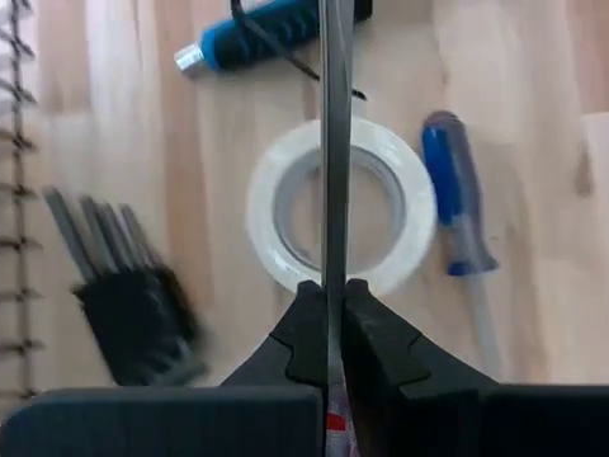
From the camera's viewpoint, is point (102, 192) closer in than the white tape roll near (261, 206)?
Answer:
No
What's the spatial distance between the white tape roll near (261, 206) and point (548, 263)? Tell me briefly.
Answer:
Around 194 mm.
How far away from the viewer does the blue-handled screwdriver near (457, 192) sit? Answer in a sentence.
Answer:
I'd say 262 mm.
Kindly provide the distance between the blue-handled screwdriver near (457, 192) and point (138, 287). Answer in a sentence.
Answer:
I'd say 216 mm.
